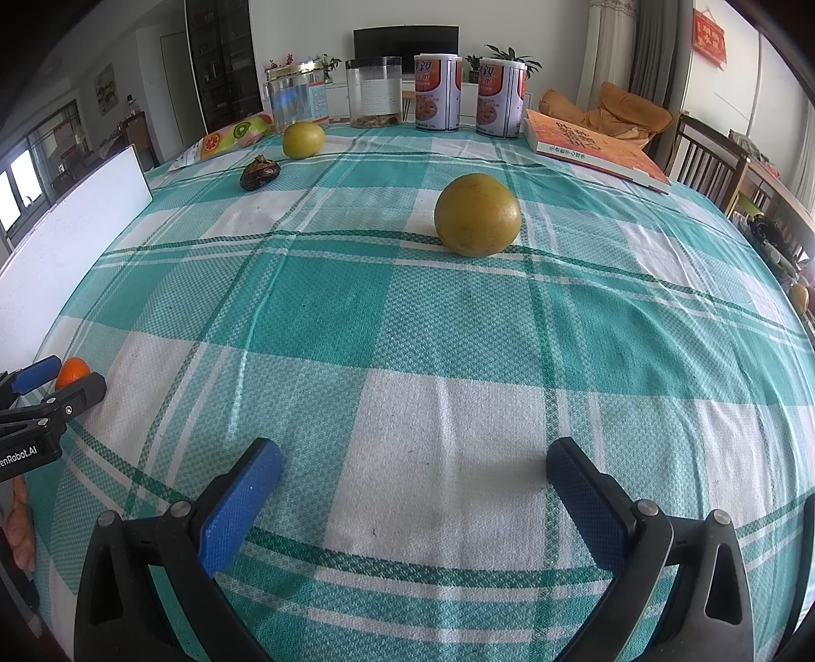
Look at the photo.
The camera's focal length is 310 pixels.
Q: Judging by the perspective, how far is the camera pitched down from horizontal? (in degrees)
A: 51
